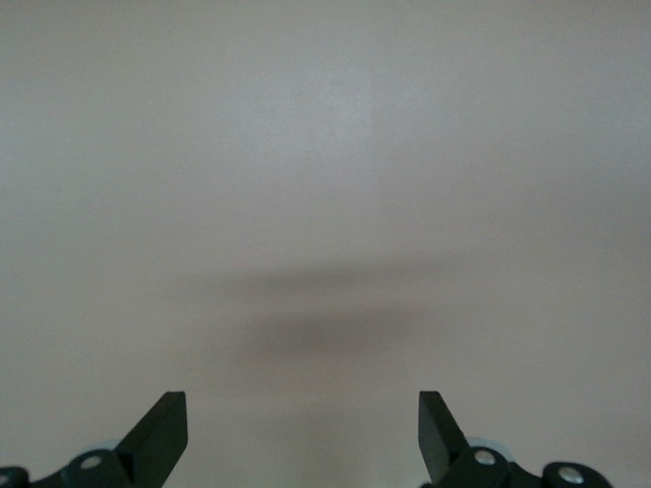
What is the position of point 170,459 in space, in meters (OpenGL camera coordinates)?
(-0.054, -0.072, -0.133)

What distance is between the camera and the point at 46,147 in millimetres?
540

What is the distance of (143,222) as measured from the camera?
1.830 feet

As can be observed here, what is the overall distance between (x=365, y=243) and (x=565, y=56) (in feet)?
1.176

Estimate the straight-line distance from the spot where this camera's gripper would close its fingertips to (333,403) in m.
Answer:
0.475

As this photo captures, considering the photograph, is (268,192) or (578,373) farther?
(578,373)

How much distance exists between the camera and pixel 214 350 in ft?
1.941

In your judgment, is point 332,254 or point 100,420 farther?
point 100,420

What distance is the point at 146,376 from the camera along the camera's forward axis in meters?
0.600

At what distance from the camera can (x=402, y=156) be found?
0.537 m

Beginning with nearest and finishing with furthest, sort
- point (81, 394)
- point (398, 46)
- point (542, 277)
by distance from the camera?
point (398, 46) < point (542, 277) < point (81, 394)

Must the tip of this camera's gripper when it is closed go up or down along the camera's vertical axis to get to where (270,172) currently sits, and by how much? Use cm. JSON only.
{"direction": "up", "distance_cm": 16.7}

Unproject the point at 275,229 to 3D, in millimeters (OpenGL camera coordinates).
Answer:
(-76, 27, -557)

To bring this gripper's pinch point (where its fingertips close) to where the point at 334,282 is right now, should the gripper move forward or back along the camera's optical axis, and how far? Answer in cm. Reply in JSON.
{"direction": "forward", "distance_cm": 40.7}

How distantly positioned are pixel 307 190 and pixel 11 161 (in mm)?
414

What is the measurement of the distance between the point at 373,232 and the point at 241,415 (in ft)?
1.147

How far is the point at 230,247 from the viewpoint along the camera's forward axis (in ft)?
1.848

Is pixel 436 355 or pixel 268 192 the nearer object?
pixel 268 192

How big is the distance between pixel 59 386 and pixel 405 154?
0.628m

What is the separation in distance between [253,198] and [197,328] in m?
0.213

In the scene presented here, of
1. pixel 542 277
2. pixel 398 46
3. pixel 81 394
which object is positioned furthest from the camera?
pixel 81 394

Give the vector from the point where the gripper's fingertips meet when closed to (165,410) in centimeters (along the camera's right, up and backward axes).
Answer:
(-4.5, 0.7, 3.1)

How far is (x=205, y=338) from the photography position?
1.930 feet

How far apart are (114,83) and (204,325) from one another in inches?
14.04

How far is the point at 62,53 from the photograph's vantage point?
0.517 metres

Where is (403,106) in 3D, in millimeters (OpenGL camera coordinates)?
(100, 190, -526)

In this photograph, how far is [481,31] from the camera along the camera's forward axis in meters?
0.508
